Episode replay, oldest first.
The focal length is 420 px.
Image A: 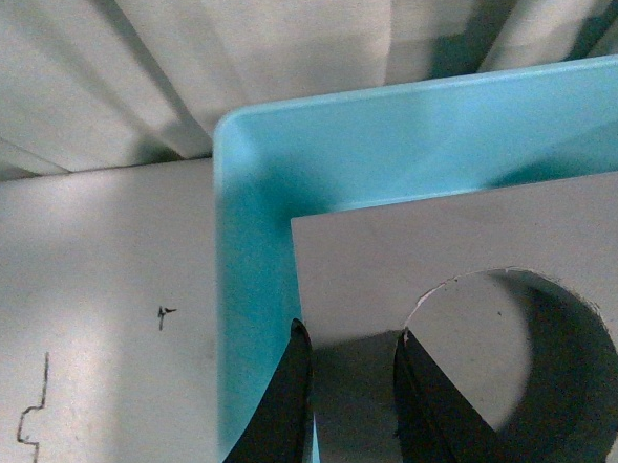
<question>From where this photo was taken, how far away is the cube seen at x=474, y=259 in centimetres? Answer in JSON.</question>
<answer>{"result_cm": 10.0}</answer>
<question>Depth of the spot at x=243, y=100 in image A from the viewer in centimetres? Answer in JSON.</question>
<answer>{"result_cm": 21.9}</answer>
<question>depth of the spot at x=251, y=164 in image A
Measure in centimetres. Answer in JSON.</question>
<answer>{"result_cm": 21.8}</answer>
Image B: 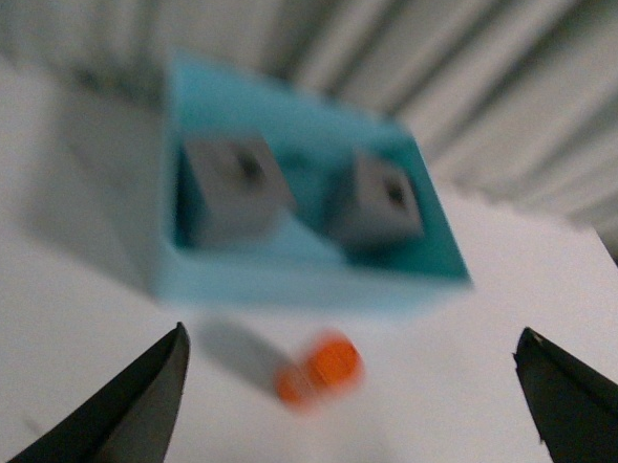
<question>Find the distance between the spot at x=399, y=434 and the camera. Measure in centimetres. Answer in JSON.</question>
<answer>{"result_cm": 42.4}</answer>
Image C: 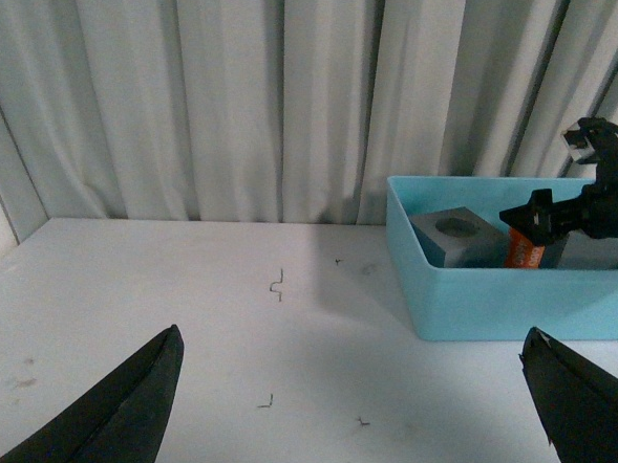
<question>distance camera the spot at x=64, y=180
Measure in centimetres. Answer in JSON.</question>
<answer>{"result_cm": 64.5}</answer>
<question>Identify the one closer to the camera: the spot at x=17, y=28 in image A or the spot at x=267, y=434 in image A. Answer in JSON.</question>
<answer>{"result": "spot at x=267, y=434 in image A"}</answer>
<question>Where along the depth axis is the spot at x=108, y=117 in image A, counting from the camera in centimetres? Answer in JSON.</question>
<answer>{"result_cm": 25.1}</answer>
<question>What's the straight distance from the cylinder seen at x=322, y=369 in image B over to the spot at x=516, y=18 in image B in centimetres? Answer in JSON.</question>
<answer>{"result_cm": 43.1}</answer>
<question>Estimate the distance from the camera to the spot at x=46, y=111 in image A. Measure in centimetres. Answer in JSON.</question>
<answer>{"result_cm": 23.1}</answer>
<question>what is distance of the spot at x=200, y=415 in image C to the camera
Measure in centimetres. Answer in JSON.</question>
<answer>{"result_cm": 37.7}</answer>
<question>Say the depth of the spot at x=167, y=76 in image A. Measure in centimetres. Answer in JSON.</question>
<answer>{"result_cm": 20.8}</answer>
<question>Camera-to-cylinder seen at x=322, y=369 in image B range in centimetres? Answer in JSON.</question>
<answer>{"result_cm": 33.1}</answer>
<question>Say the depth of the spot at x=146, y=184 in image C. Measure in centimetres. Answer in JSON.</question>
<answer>{"result_cm": 64.7}</answer>
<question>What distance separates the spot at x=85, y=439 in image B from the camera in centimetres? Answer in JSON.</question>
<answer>{"result_cm": 6.4}</answer>
